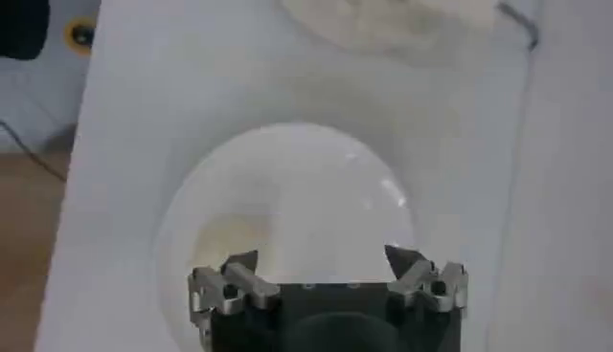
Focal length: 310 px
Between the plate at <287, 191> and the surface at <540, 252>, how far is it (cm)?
37.2
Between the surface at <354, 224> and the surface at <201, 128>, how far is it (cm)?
21.7
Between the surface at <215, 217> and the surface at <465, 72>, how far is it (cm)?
40.8
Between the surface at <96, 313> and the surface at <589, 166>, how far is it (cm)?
60.8
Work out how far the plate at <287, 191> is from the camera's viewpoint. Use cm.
37.0
